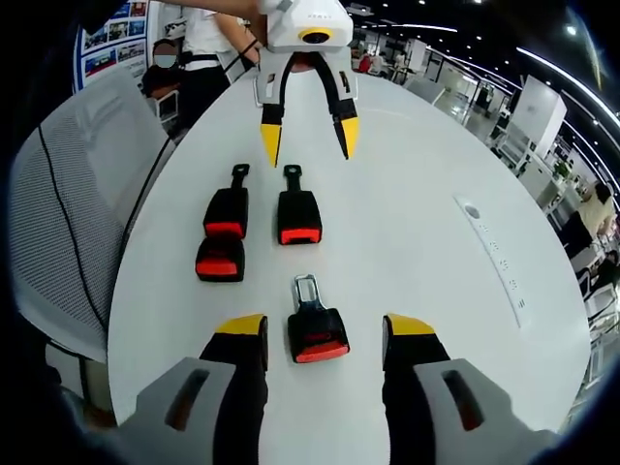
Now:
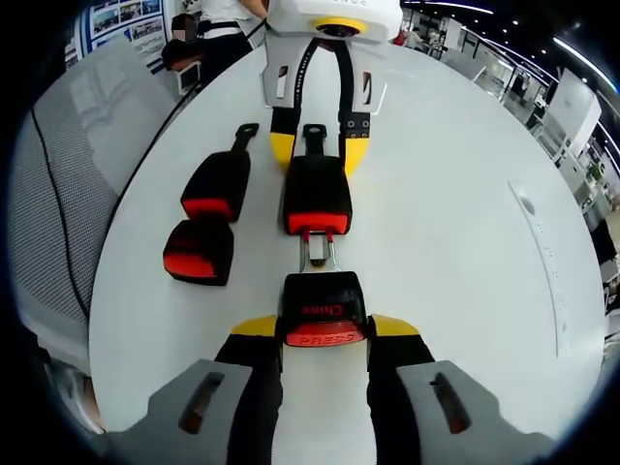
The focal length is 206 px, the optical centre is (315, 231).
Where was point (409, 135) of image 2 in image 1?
[365, 165]
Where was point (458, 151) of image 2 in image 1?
[407, 173]
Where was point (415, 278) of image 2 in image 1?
[370, 267]
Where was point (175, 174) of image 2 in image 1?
[186, 204]
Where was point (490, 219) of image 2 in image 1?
[433, 223]
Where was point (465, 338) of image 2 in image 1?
[416, 306]
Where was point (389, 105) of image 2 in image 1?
hidden
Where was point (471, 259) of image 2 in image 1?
[414, 252]
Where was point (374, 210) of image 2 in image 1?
[338, 225]
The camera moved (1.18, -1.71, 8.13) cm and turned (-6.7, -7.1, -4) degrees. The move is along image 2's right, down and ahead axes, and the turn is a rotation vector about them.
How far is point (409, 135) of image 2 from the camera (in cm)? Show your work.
Match in image 1: (365, 165)
Lens distortion: too large to triangulate
Depth: about 25.0 cm
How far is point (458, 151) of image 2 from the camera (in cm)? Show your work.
Match in image 1: (407, 173)
Lens distortion: too large to triangulate
Depth: about 24.5 cm
